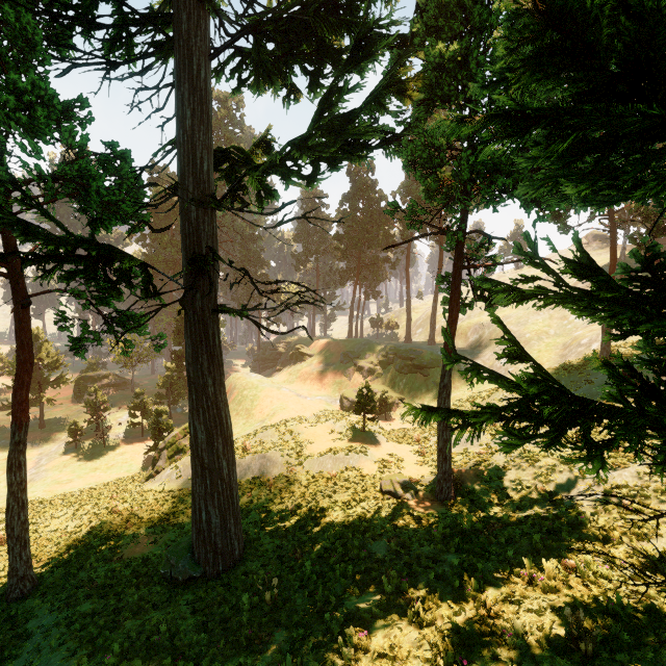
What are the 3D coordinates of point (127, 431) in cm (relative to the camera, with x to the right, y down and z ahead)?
(-2723, 1303, 4412)

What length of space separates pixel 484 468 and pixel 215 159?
20.7 metres

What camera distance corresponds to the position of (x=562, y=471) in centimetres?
1384

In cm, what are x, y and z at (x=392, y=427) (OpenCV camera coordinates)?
(627, 987, 3491)

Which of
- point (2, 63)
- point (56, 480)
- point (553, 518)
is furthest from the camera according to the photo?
point (56, 480)

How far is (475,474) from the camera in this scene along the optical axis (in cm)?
1591

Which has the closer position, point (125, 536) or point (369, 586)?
point (369, 586)

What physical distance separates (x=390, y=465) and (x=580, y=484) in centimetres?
923

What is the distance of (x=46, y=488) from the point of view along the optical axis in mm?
30203

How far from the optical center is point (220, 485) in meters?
13.2

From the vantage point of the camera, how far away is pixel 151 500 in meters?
22.3

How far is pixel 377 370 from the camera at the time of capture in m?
46.9

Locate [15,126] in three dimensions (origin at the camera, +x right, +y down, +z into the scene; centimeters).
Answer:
(-955, -620, 1000)

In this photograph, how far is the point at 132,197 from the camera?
1645cm

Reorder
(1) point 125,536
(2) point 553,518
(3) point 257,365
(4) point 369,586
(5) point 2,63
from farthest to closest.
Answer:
(3) point 257,365 → (1) point 125,536 → (5) point 2,63 → (2) point 553,518 → (4) point 369,586

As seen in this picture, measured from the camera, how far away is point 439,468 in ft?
48.6

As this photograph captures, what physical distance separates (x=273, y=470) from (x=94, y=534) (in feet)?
32.5

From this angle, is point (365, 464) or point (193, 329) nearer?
point (193, 329)

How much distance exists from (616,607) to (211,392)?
12.6 meters

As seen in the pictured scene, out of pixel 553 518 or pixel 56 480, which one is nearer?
pixel 553 518

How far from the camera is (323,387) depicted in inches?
1906

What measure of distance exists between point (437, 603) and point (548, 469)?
363 inches

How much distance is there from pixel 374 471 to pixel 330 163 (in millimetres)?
16296
